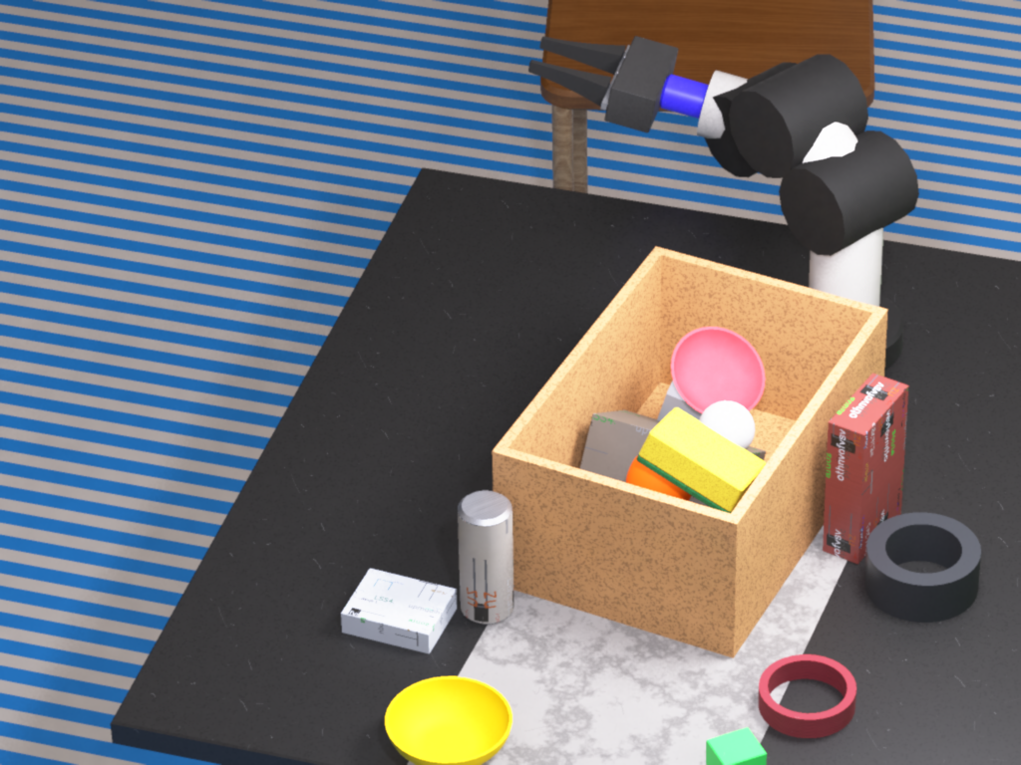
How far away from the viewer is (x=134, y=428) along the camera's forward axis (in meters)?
5.241

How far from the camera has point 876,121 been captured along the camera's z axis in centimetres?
581.0

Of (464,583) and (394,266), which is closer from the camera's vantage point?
(464,583)

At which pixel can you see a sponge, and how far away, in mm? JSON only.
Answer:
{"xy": [700, 460], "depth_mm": 3731}

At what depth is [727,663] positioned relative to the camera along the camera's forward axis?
12.314 feet

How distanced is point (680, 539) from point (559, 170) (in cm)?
149.6

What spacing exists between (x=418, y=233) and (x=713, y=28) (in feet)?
3.144

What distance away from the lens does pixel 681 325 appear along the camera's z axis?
404.9cm

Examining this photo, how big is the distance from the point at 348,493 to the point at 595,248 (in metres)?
0.504

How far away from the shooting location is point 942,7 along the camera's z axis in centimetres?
606.2

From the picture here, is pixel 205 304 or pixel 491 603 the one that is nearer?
pixel 491 603

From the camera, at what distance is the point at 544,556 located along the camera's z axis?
379.9 centimetres

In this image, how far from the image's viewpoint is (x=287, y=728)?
369.1 centimetres

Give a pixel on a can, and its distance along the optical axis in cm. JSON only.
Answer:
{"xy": [486, 557], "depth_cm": 374.7}

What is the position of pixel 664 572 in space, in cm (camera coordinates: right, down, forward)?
(14.9, 18.4, 373.6)

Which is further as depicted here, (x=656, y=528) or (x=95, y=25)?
(x=95, y=25)

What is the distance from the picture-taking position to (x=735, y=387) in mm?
3945

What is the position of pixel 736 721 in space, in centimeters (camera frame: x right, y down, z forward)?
(21.6, 32.5, 368.7)

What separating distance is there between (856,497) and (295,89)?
2.264 metres
